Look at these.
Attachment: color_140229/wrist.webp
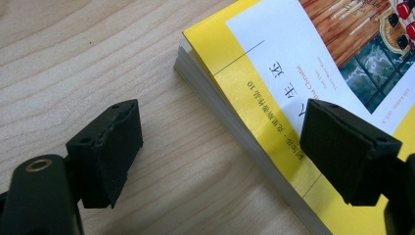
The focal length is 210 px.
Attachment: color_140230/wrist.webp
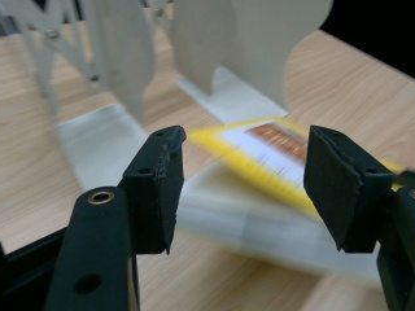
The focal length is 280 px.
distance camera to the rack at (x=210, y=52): 0.323 meters.
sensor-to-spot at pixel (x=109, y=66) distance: 0.306 meters.
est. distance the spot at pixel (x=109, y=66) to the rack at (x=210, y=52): 0.112 meters.
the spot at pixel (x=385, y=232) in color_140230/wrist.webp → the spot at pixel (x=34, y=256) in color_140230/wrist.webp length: 0.088 meters.
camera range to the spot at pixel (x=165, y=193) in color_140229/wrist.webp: 0.100 meters.
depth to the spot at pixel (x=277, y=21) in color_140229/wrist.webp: 0.105 meters.
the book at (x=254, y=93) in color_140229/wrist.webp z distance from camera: 0.095 meters.
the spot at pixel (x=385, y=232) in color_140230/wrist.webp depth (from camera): 0.071 meters.
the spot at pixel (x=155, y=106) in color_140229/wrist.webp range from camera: 0.111 meters.
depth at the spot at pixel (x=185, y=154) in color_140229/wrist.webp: 0.107 meters.
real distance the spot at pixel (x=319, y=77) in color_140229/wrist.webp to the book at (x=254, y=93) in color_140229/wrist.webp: 0.043 meters.
